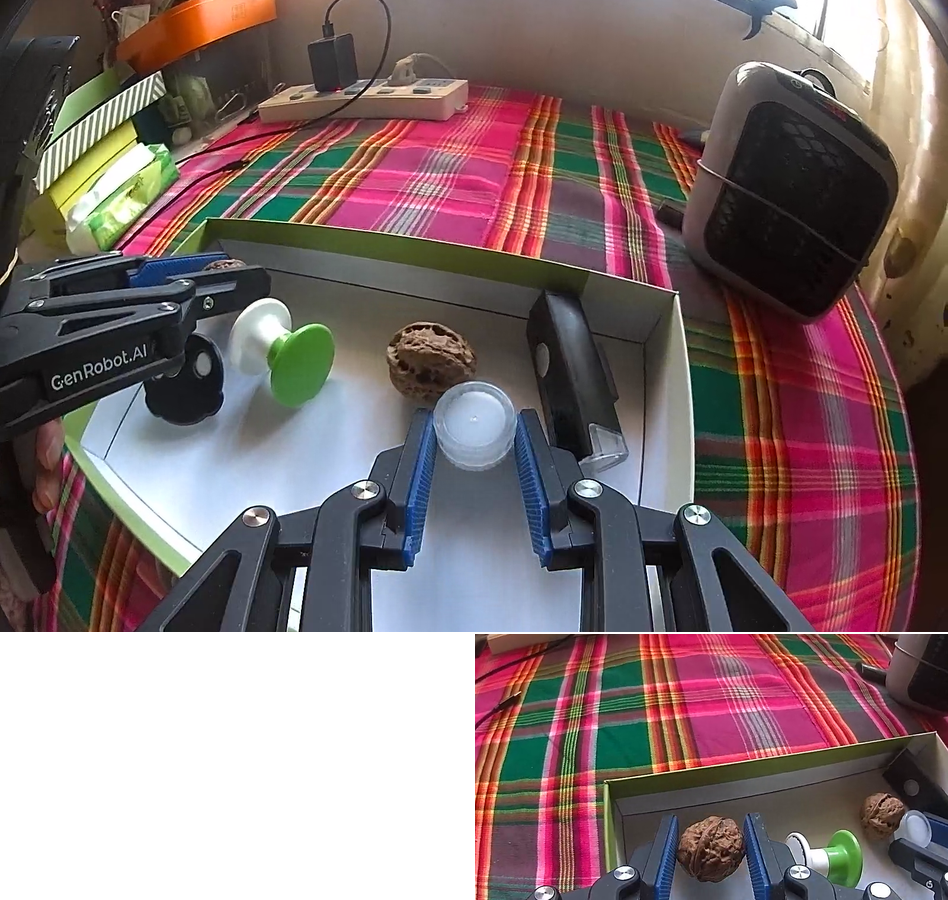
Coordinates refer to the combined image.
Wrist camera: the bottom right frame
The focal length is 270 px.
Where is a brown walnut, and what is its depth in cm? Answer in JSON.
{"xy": [710, 847], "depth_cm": 10.2}
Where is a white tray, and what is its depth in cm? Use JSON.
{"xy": [736, 794], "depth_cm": 14.6}
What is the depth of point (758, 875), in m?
0.081
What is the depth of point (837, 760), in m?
0.146
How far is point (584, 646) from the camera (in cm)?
24.9
